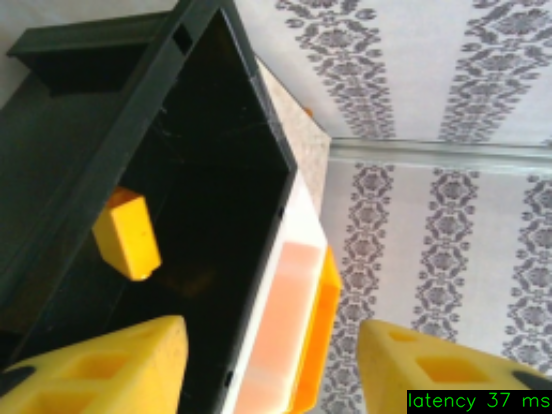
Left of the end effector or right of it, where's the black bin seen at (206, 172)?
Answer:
Left
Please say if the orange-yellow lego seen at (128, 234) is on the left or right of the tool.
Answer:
Left
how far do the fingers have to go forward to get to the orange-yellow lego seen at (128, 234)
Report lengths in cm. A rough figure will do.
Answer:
~6 centimetres
